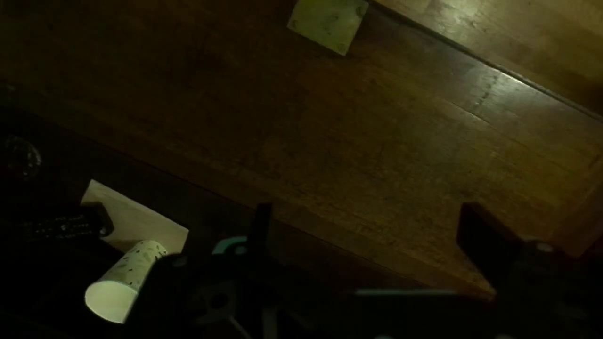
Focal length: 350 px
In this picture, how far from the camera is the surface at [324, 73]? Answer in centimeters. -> 44.4 centimeters.
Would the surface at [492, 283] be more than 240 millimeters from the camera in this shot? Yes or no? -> No.
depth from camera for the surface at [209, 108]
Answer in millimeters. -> 474 millimeters.
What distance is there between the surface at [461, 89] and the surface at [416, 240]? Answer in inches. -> 9.1 inches.
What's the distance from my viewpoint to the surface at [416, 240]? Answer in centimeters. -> 53.3 centimeters.
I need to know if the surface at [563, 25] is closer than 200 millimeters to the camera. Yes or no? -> No.
